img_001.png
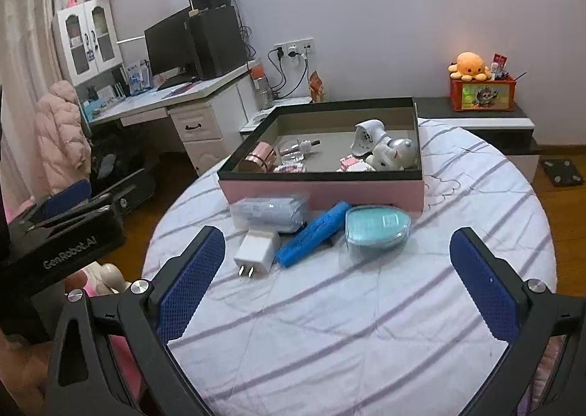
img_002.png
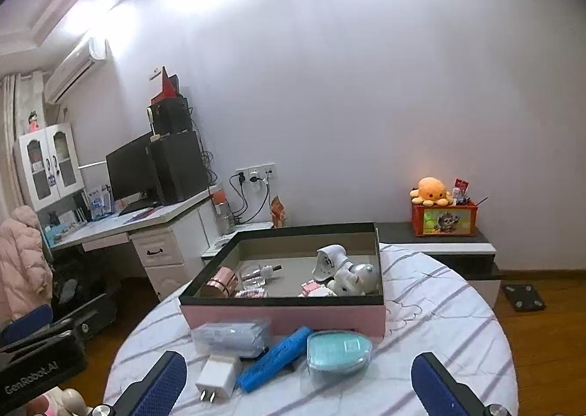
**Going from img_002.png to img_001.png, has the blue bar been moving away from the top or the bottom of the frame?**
the bottom

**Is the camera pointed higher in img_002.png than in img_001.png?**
yes

